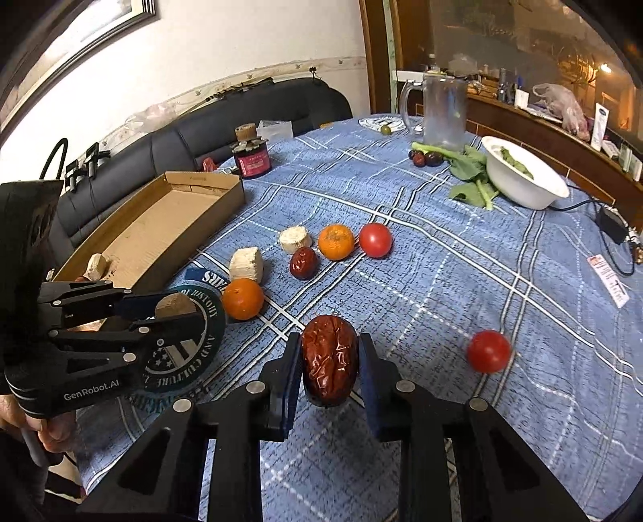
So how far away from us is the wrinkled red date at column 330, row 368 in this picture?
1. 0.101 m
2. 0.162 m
1. 0.101 m
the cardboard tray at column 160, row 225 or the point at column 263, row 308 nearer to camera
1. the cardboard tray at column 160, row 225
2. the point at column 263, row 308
2. the point at column 263, row 308
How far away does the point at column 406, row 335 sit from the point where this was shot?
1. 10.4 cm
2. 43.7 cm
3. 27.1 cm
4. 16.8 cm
4. 16.8 cm
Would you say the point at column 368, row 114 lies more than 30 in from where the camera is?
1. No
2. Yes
2. Yes
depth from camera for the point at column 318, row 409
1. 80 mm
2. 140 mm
2. 140 mm
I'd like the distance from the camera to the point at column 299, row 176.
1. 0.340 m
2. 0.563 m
1. 0.340 m
